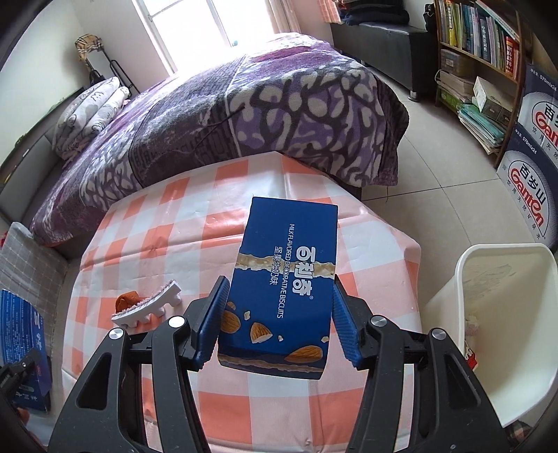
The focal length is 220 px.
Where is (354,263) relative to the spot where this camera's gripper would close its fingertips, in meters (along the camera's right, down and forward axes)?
(0.073, -0.001, 0.073)

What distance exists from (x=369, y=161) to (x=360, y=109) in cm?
8.9

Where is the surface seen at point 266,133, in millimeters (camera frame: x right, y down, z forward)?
(-22, -162, 345)

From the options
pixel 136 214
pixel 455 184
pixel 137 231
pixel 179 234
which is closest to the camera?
pixel 179 234

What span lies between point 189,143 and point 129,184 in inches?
8.11

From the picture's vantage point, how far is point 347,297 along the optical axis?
9.5 cm

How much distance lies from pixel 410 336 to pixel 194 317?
0.294 feet

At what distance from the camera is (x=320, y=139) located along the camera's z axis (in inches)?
13.25

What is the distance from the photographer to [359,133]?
0.30 meters

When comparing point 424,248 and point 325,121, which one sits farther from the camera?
point 424,248

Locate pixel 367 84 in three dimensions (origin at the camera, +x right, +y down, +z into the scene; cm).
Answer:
(15.4, -25.0, 29.3)

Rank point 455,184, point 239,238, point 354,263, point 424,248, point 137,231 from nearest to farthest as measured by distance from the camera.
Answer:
point 354,263 → point 239,238 → point 137,231 → point 424,248 → point 455,184

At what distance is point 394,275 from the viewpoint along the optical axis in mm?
182

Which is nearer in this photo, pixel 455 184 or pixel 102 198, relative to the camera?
pixel 102 198

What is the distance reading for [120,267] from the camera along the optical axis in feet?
0.90

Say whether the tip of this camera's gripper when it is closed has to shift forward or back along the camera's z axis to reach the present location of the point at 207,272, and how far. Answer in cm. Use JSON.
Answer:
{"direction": "forward", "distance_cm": 10.5}

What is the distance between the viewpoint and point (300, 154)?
0.36 m

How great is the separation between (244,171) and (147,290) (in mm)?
230

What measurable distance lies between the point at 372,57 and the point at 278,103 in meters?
1.23

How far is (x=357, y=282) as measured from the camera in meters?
0.19

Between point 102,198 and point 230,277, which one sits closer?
point 230,277

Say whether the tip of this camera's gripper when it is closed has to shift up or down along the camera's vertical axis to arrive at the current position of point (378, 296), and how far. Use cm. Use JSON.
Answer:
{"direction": "down", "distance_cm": 2.7}

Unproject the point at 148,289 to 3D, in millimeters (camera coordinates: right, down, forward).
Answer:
(-177, 83, 243)

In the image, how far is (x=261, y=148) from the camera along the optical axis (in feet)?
1.18

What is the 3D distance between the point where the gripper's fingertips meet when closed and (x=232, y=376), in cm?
12.0

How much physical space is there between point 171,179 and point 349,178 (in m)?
0.33

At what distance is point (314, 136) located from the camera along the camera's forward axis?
336 millimetres
